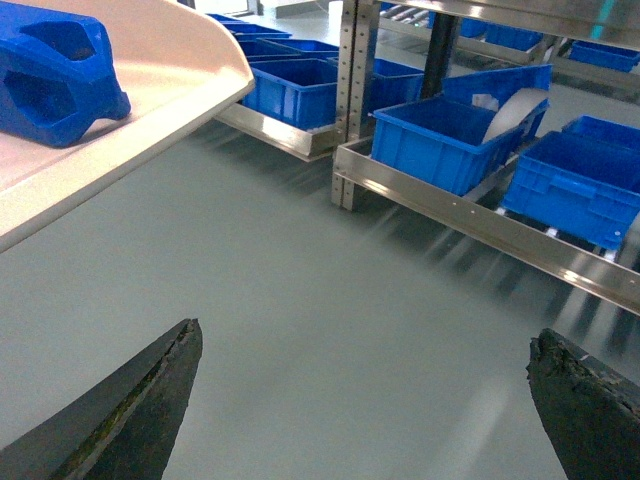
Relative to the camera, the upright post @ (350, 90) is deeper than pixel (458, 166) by 0.3 metres.
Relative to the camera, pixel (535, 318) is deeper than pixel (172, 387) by 1.2 metres.
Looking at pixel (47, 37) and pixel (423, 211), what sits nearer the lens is pixel (47, 37).
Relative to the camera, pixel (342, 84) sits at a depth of 1.4 metres.
